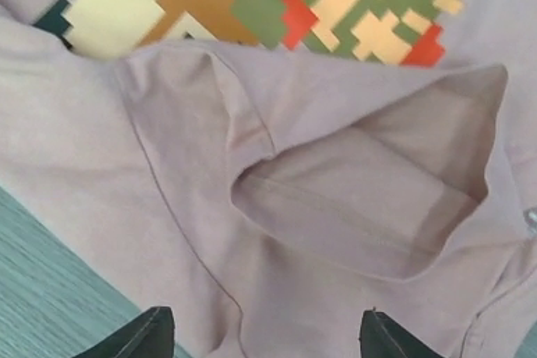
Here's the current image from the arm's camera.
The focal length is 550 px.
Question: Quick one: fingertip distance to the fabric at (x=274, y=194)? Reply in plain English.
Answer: My estimate: 10.5 cm.

